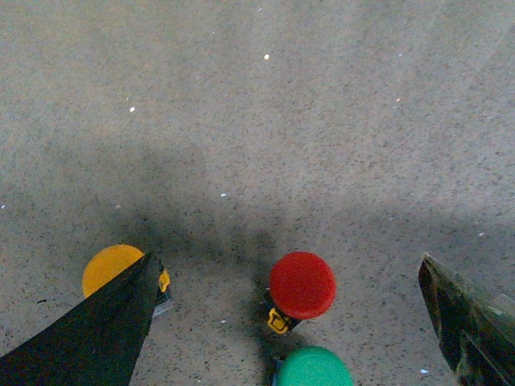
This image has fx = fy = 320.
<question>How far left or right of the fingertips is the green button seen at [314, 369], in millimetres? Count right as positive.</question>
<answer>18</answer>
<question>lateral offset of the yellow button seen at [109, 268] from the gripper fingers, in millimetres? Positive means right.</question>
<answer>-93</answer>
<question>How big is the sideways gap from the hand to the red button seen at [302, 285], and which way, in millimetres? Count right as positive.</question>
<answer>15</answer>
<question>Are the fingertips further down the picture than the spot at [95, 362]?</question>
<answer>no</answer>
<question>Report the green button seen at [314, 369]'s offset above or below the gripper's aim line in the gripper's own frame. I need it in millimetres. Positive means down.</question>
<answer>75</answer>
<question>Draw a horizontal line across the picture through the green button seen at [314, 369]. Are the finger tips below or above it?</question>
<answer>above</answer>
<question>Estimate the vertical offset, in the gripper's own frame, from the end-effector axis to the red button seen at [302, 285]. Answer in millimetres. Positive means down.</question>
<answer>57</answer>
